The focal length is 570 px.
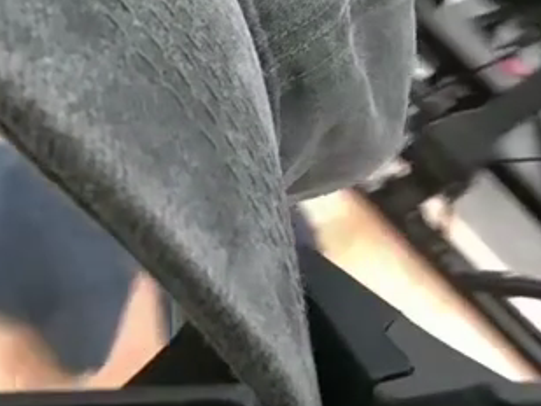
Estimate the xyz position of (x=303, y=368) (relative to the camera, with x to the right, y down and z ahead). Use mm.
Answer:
(4, 20, 70)

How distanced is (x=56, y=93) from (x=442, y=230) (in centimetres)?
82.2

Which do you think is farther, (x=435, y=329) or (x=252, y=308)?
(x=435, y=329)

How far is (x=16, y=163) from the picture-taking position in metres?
0.395

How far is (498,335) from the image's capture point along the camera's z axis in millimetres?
800

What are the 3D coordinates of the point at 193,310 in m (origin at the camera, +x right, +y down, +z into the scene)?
(-0.009, 0.012, 0.065)

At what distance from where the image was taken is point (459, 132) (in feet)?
2.379

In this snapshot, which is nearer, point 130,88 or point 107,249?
point 130,88

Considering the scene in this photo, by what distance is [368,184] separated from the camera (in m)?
0.809

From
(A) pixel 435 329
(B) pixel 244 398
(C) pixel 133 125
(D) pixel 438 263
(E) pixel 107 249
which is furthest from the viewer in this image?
(D) pixel 438 263

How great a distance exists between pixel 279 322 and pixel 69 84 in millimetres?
37

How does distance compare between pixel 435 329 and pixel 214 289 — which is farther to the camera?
pixel 435 329

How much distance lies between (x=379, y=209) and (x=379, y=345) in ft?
2.448

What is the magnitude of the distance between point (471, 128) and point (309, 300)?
691 mm

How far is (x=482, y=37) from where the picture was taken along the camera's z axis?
1129mm

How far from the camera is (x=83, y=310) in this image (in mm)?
359

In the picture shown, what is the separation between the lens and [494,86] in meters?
1.020

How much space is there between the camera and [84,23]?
63 millimetres

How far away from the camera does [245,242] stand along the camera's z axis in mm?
71

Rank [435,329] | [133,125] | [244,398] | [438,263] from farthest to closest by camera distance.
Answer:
[438,263] > [435,329] > [133,125] > [244,398]

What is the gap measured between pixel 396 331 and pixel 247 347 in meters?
0.018

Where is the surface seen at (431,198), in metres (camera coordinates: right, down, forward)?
(0.212, -0.007, 0.781)
